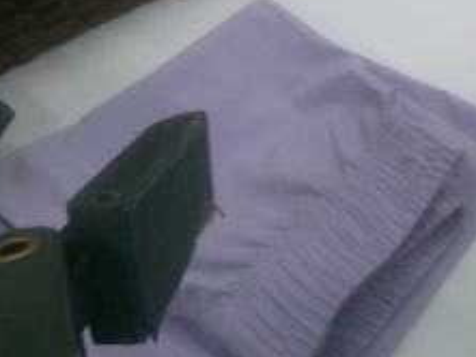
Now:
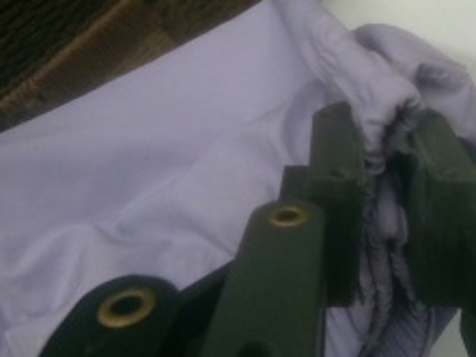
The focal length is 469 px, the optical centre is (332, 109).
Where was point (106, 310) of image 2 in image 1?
on the gripper
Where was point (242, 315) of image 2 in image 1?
on the gripper
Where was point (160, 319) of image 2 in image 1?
on the gripper
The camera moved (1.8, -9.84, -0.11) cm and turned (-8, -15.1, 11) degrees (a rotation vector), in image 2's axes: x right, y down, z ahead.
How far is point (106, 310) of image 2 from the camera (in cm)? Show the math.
In image 1: it moves with the camera, so can't triangulate
Depth ≈ 5.7 cm
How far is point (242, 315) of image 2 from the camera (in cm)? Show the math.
In image 1: it moves with the camera, so can't triangulate
Depth ≈ 5.2 cm
